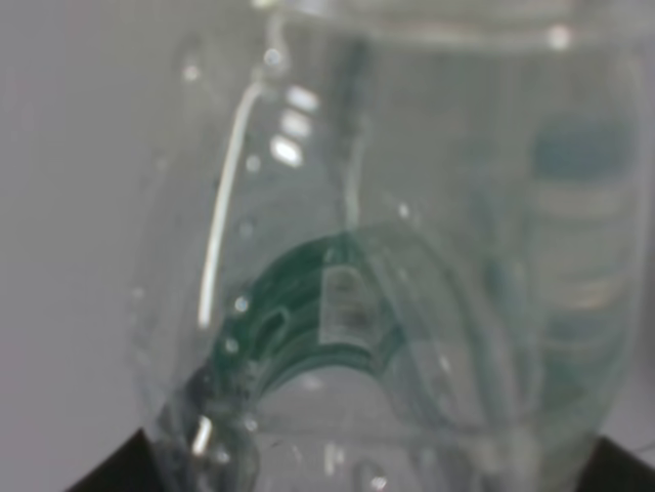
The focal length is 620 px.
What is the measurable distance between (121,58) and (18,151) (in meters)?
0.06

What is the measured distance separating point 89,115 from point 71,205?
0.04m

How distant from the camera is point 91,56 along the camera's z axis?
0.28 m

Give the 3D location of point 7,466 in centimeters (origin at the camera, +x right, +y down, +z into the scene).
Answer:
(-15.6, 10.4, 30.0)

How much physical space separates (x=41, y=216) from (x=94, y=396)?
88mm

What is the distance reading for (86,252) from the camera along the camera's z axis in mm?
290

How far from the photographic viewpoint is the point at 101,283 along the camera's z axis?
292 mm

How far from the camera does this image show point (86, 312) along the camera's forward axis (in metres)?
0.29

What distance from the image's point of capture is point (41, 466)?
11.88 inches

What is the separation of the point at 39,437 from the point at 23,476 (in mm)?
22

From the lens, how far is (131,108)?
11.20 inches

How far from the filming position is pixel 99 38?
278 millimetres

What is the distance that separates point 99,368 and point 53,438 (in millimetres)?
41

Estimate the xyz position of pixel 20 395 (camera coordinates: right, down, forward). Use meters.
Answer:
(-0.147, 0.068, 0.296)

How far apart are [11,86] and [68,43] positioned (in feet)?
0.10

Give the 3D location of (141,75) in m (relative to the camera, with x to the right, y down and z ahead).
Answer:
(-0.087, -0.079, 0.284)

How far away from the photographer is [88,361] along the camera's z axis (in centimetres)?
29.6

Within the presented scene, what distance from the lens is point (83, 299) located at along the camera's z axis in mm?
293
